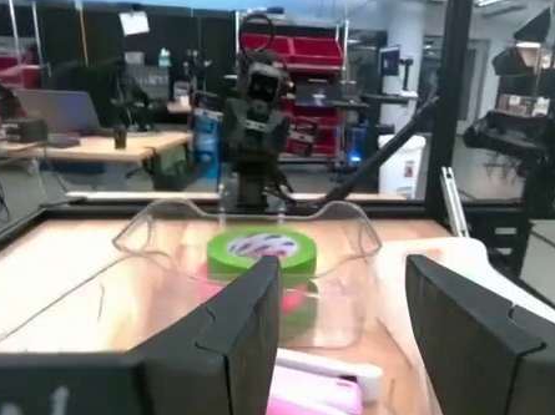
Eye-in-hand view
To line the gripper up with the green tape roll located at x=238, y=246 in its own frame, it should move 0.094 metres left and 0.149 metres down.
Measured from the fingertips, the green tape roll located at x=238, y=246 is 0.372 metres away.
